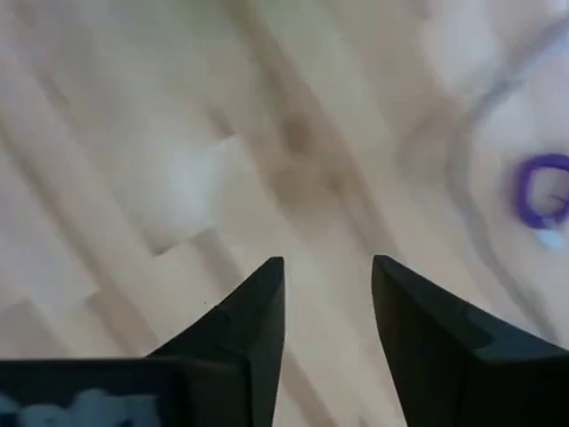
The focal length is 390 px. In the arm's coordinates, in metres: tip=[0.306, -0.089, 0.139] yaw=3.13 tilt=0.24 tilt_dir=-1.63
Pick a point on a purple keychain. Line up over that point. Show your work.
Purple keychain: at (547, 223)
Going straight down, the gripper lands at: (312, 214)
Offset right in the image: about 0.164 m
Offset up in the image: about -0.007 m
Image right, in the arm's axes = (cos(yaw), sin(yaw)) = (cos(3.13), sin(3.13)) = (-1.000, 0.012)
Image up, in the arm's axes = (-sin(yaw), cos(yaw)) = (-0.012, -1.000)
Move = offset right * image right + offset up * image up = 0.164 * (-1.000, 0.012) + (-0.007) * (-0.012, -1.000) = (-0.164, 0.009) m
New position = tip + move = (0.306, -0.089) + (-0.164, 0.009) = (0.142, -0.080) m
Distance to move = sqrt((-0.164)^2 + 0.009^2) = 0.164 m
Lined up before moving (within 0.02 m)? 0.164 >= 0.02, so no
